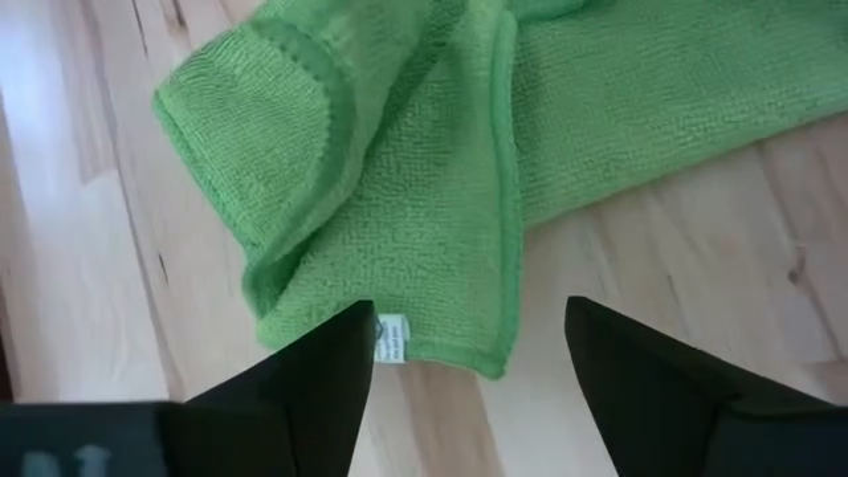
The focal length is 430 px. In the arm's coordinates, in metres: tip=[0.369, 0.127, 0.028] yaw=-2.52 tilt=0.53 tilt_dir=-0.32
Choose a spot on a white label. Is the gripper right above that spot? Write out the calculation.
White label: at (391, 337)
Spot straight below the gripper: (480, 313)
Offset right in the image ≈ -0.026 m
Offset up in the image ≈ -0.007 m
Image right, in the arm's axes = (cos(yaw), sin(yaw)) = (cos(-2.52), sin(-2.52)) = (-0.813, -0.582)
Image up, in the arm's axes = (-sin(yaw), cos(yaw)) = (0.582, -0.813)
Move = offset right × image right + offset up × image up = -0.026 × (-0.813, -0.582) + (-0.007) × (0.582, -0.813) = (0.017, 0.021) m
New position = tip + move = (0.369, 0.127) + (0.017, 0.021) = (0.386, 0.148) m
Length of the move = √(0.017² + 0.021²) = 0.027 m
Lined up (within 0.02 m)? 0.027 ≥ 0.02, so no
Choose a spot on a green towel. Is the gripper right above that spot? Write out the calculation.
Green towel: at (396, 146)
Spot straight below the gripper: (480, 313)
Offset right in the image ≈ -0.024 m
Offset up in the image ≈ 0.050 m
Image right, in the arm's axes = (cos(yaw), sin(yaw)) = (cos(-2.52), sin(-2.52)) = (-0.813, -0.582)
Image up, in the arm's axes = (-sin(yaw), cos(yaw)) = (0.582, -0.813)
Move = offset right × image right + offset up × image up = -0.024 × (-0.813, -0.582) + 0.050 × (0.582, -0.813) = (0.049, -0.027) m
New position = tip + move = (0.369, 0.127) + (0.049, -0.027) = (0.418, 0.100) m
Length of the move = √(0.049² + (-0.027)²) = 0.056 m
Lined up (within 0.02 m)? 0.056 ≥ 0.02, so no
